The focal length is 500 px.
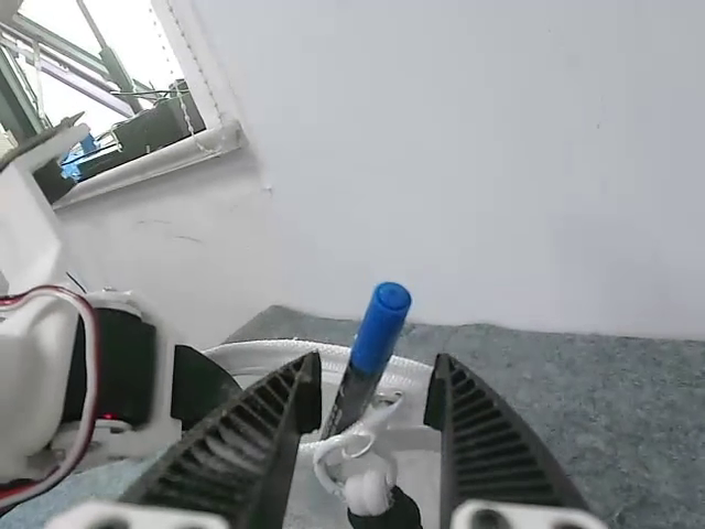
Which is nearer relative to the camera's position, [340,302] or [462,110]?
[462,110]

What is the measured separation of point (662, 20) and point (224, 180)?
1.766ft

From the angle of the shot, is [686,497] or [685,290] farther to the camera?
[685,290]

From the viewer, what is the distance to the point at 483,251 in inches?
20.51

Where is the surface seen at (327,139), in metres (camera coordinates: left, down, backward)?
(0.039, -0.139, -0.550)

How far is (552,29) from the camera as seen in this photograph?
374mm

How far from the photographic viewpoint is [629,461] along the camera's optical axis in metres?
0.313

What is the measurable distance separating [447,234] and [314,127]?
18.9 cm

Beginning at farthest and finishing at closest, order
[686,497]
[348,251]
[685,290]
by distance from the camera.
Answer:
[348,251] > [685,290] > [686,497]

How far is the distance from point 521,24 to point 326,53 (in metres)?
0.193

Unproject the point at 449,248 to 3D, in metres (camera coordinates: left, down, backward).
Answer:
(-0.096, -0.018, -0.544)

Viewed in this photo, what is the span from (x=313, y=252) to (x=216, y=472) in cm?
59.9

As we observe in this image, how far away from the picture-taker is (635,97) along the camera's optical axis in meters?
0.370

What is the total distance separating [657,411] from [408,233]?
0.993 ft

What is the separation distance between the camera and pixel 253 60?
547mm

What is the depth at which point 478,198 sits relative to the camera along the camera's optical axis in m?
0.490

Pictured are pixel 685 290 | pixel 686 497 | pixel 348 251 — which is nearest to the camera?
pixel 686 497

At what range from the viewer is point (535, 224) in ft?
1.539

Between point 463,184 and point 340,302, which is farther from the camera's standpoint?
point 340,302

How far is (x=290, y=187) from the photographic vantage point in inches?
24.77

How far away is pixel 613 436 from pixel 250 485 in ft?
1.054

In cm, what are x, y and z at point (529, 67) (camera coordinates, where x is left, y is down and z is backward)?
(-13.2, -15.7, -39.7)

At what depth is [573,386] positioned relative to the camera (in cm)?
38.2
